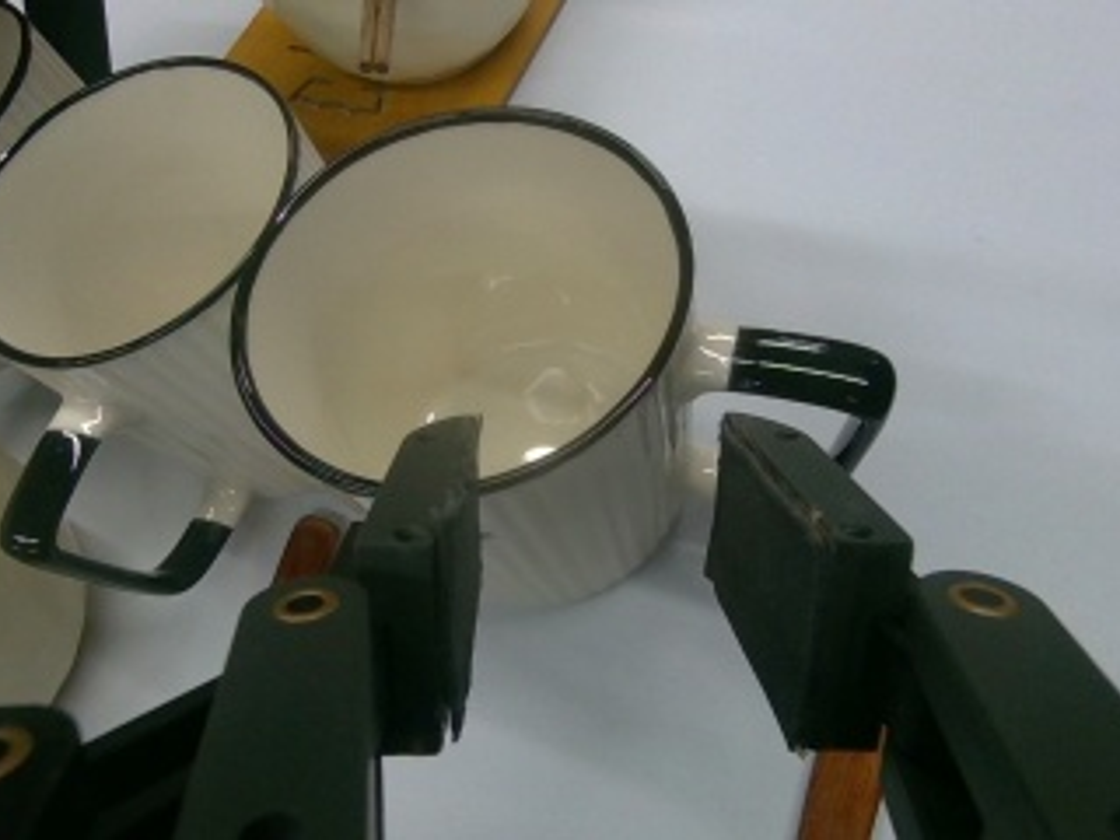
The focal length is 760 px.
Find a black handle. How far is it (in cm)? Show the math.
Pixel: (834, 376)
Opposite edges: (745, 329), (880, 423)
Size in pixels = sqrt((880 - 745)**2 + (423 - 329)**2) = 165 px
Real size ~ 2.9 cm
Distance from the camera = focal length * real size / size in pixels = 760 * 2.9 / 165 = 13.4 cm
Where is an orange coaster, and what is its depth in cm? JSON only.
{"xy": [344, 106], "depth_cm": 30.6}
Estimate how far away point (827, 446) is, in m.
0.214
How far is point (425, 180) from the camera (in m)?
0.171
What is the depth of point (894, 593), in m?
0.072
